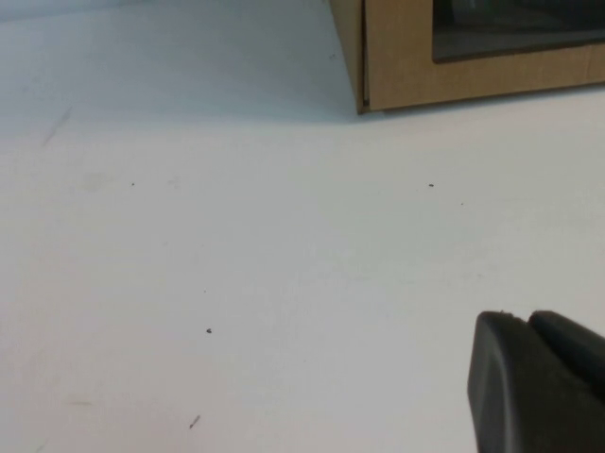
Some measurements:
Input: what depth is the table near [236, 236] at
[metres] Tell me briefly.
Output: 0.343 meters from the camera.
Input: What's the camera depth reading for point [488, 252], in metres? Tell me briefly.
Output: About 0.313 meters from the camera.
Input: What distance separates point [210, 217] from point [273, 395], in metres? Tell me briefly.
Output: About 0.137 meters.
Input: If I'm looking through this camera, how far away is point [202, 255], in metres? Tell me briefly.
Output: 0.334 meters or so.
Input: How much distance separates the camera from point [273, 395], in metres? Tell me briefly.
Output: It's 0.260 meters away.
Input: From the camera's point of view, is point [210, 217] more than 0.5 meters away?
Output: no
